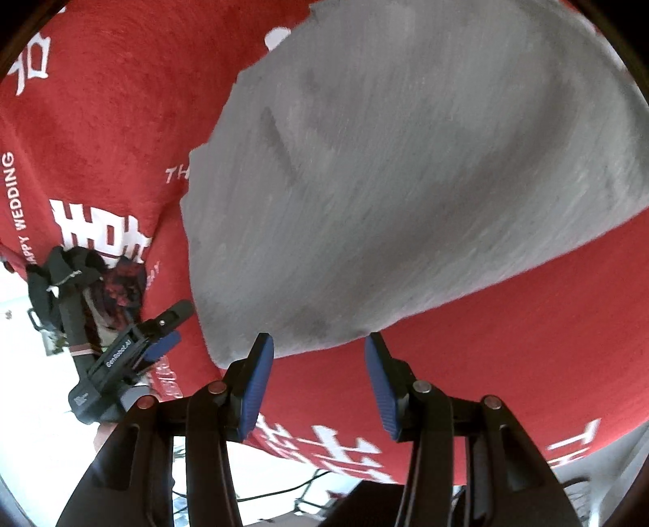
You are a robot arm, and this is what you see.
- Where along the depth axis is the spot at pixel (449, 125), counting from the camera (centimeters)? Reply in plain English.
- Roughly 8.7 cm.
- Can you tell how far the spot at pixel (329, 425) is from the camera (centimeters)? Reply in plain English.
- Somewhere near 18.2 cm.
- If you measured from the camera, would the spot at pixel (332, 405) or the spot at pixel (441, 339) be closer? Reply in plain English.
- The spot at pixel (441, 339).
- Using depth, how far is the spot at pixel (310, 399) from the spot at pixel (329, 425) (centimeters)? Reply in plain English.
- That's roughly 2.8 cm.
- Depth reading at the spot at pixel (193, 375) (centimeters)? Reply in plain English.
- The spot at pixel (193, 375) sits about 38.5 cm away.
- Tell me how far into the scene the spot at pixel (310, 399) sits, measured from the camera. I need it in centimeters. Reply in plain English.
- 19.1 cm, roughly.
